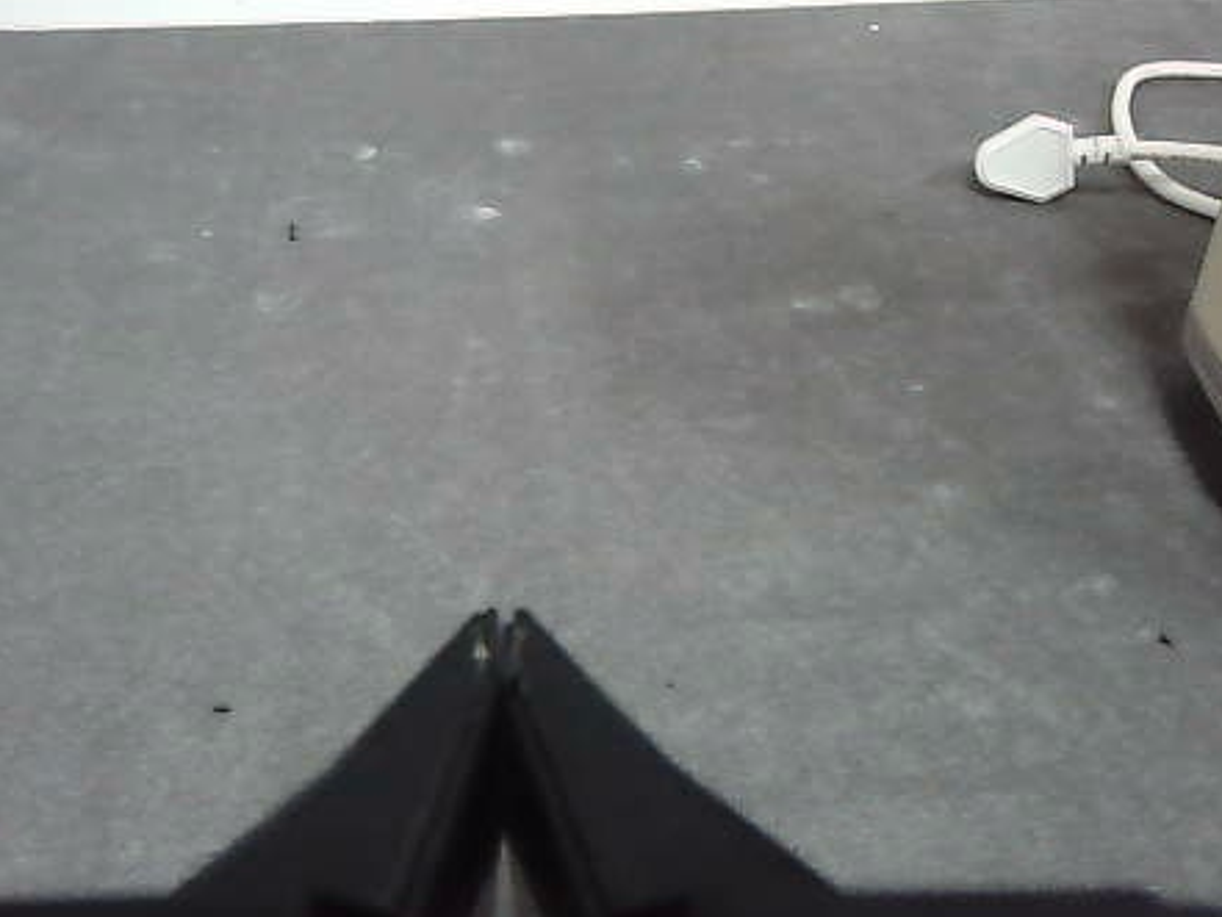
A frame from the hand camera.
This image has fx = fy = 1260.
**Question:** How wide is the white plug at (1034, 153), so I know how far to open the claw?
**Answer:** 3.7 centimetres

